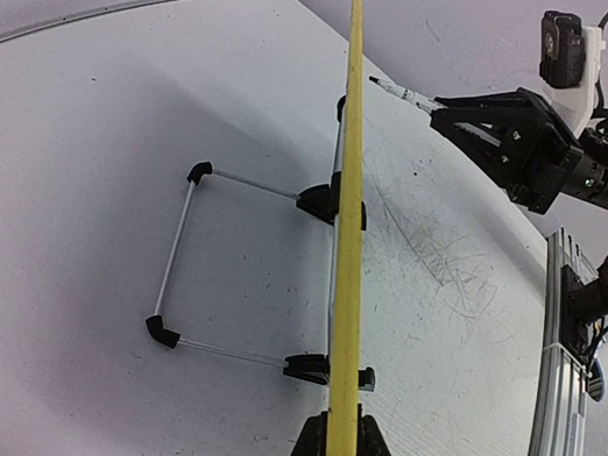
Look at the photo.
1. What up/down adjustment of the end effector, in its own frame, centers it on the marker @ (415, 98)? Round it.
up: 5 centimetres
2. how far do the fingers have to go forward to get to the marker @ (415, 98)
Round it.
24 centimetres
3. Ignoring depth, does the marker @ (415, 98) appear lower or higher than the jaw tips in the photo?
higher
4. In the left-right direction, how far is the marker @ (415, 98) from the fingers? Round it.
right: 5 centimetres
